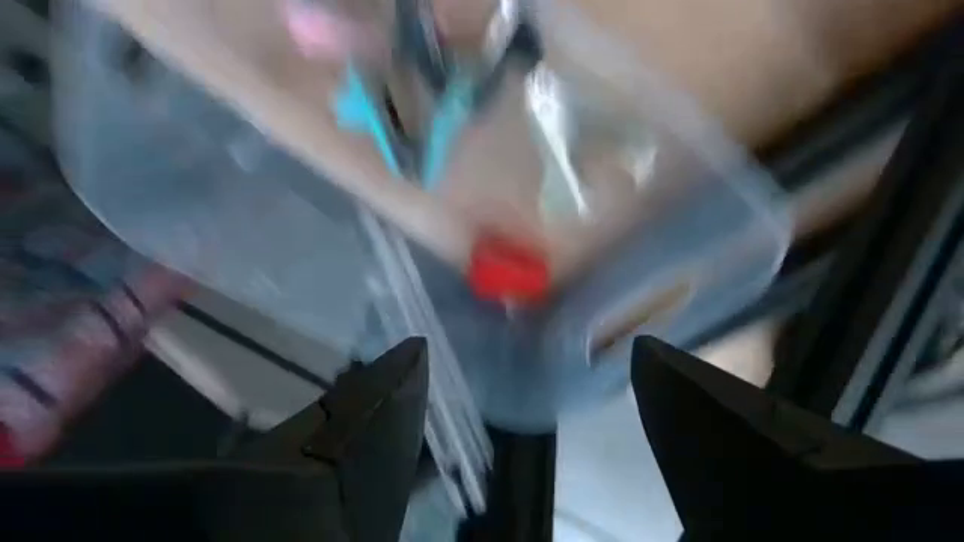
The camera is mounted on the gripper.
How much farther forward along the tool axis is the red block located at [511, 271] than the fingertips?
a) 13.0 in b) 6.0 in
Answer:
b)
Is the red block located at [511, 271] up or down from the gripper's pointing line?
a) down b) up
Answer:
a)
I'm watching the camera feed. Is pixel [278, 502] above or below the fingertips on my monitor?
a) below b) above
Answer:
a)
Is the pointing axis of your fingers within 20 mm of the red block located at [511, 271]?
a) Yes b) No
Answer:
b)
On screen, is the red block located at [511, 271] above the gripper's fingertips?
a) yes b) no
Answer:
a)
